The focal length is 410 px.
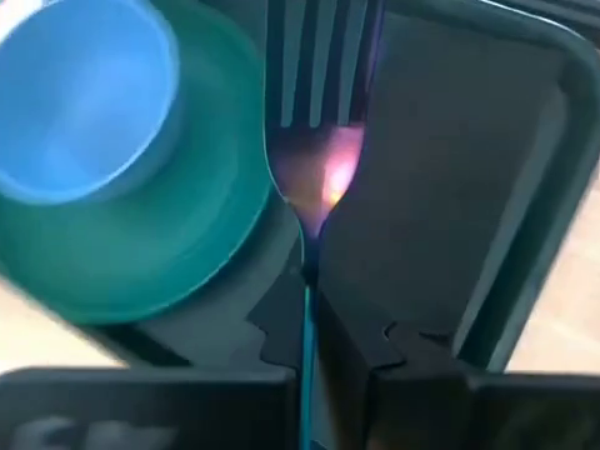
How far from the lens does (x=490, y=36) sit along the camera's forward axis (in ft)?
0.996

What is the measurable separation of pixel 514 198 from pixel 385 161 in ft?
0.283

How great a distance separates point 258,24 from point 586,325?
323 millimetres

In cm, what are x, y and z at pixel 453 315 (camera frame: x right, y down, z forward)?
(9.6, 5.7, 26.4)

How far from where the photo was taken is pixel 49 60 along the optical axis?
28.6 cm

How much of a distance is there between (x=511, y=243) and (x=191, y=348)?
0.228 meters

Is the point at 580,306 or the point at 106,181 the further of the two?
the point at 580,306

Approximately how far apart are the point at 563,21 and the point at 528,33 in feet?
0.069

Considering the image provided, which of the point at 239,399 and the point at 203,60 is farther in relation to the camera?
the point at 203,60

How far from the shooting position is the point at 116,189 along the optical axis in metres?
0.245

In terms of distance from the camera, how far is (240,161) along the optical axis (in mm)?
304

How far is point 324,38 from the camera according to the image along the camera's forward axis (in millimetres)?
98

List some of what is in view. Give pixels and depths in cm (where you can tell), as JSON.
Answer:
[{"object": "fork", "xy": [311, 88], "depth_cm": 10.0}, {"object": "teal handle", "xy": [306, 328]}]

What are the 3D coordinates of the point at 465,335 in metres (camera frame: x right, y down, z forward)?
(0.103, 0.069, 0.262)

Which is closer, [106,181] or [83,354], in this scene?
[106,181]

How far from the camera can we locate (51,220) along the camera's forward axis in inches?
12.35

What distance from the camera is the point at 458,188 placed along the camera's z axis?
28.4 centimetres

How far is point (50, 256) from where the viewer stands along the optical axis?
305 millimetres
